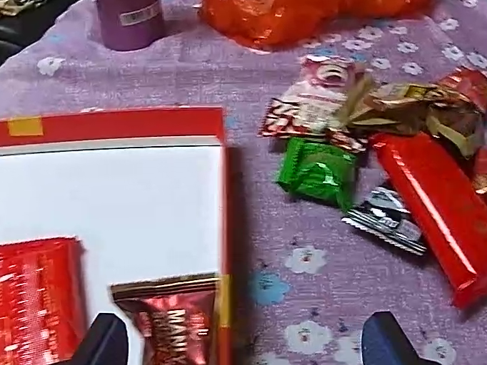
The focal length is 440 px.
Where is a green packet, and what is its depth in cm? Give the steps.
Pixel: (315, 170)
Edge pixels: (283, 160), (353, 182)
Size in the image = sqrt((353 - 283)**2 + (182 - 160)**2) = 73 px
Actual size ~ 4.3 cm
Depth = focal length * actual size / size in the image = 440 * 4.3 / 73 = 25.9 cm
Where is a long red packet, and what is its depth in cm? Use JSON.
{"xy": [470, 244], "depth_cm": 20.0}
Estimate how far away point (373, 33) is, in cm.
39.8
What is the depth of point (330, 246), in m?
0.235
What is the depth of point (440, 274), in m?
0.219
